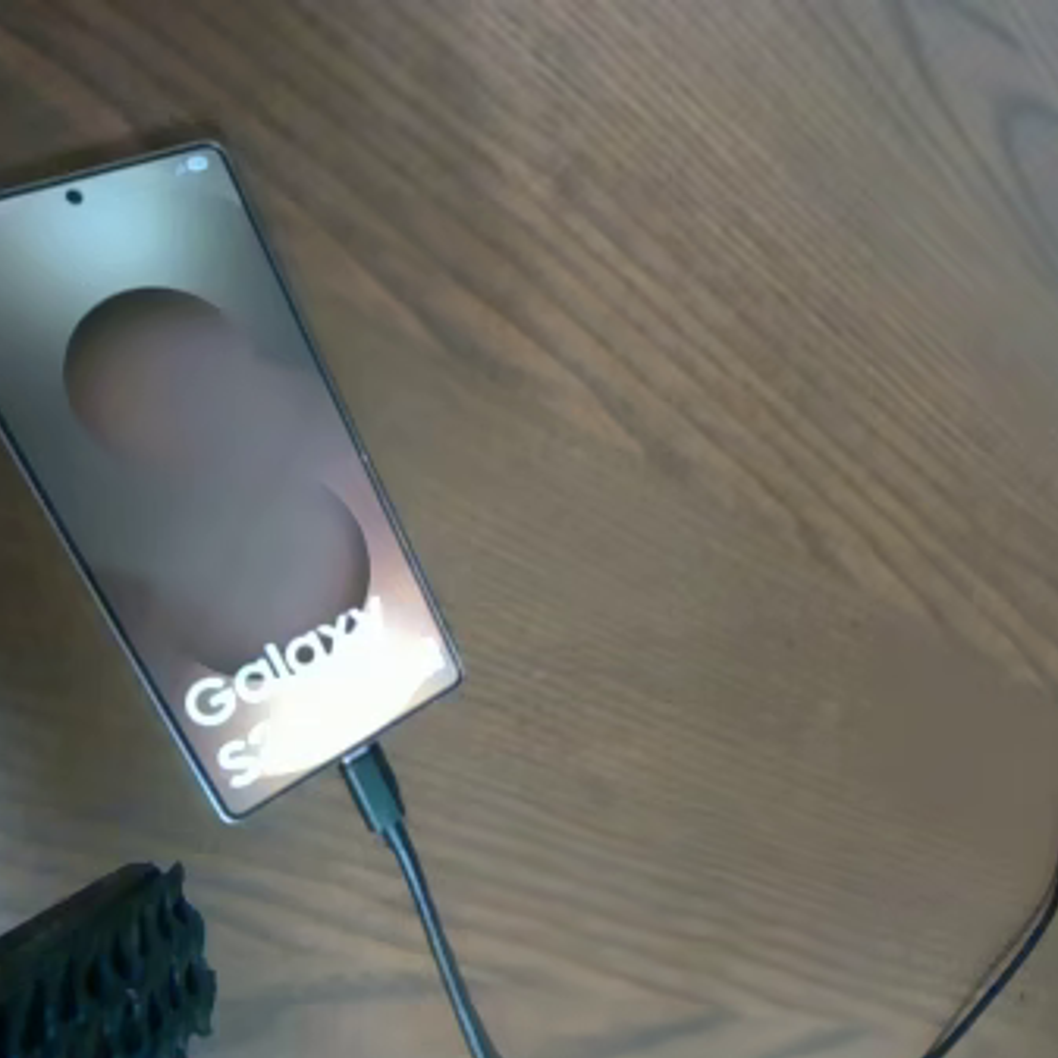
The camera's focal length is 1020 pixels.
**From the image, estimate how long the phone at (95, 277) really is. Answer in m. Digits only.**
0.159

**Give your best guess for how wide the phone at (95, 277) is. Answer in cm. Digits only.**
7.6

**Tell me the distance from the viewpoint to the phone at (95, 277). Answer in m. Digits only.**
0.241

